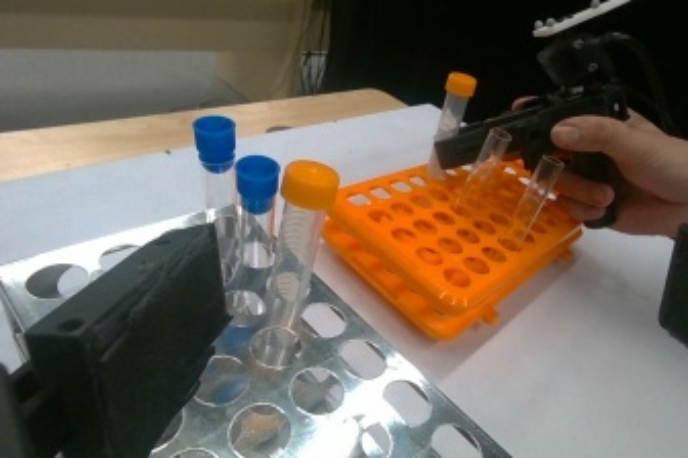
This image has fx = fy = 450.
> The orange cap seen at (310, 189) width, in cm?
2.0
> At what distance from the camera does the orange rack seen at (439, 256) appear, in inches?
11.2
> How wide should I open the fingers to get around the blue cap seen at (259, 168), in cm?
1.4
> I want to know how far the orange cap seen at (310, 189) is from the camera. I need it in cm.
16.0
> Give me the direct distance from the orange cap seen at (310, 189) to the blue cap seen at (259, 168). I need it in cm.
2.4
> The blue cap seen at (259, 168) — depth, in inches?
6.6
